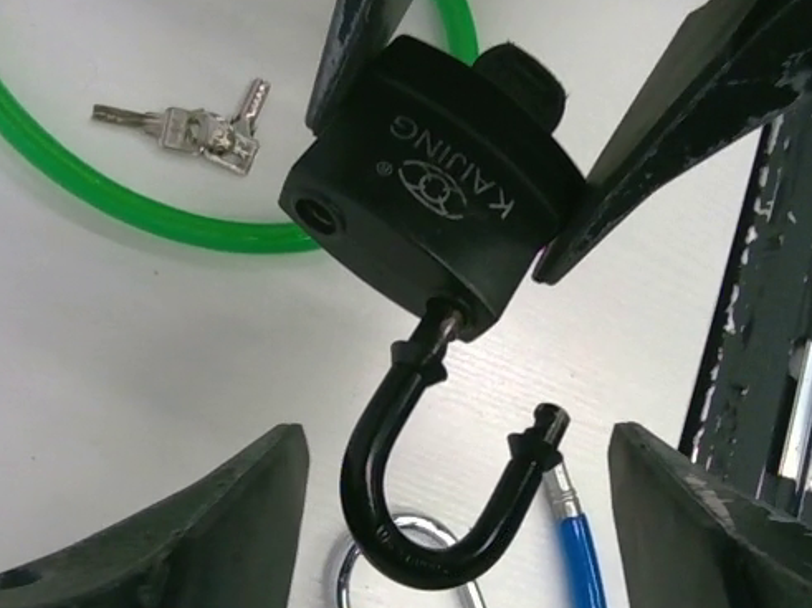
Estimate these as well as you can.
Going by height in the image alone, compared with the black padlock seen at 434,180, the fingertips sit lower.
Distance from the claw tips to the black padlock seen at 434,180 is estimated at 0.05 m.
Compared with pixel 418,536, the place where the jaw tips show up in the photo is higher.
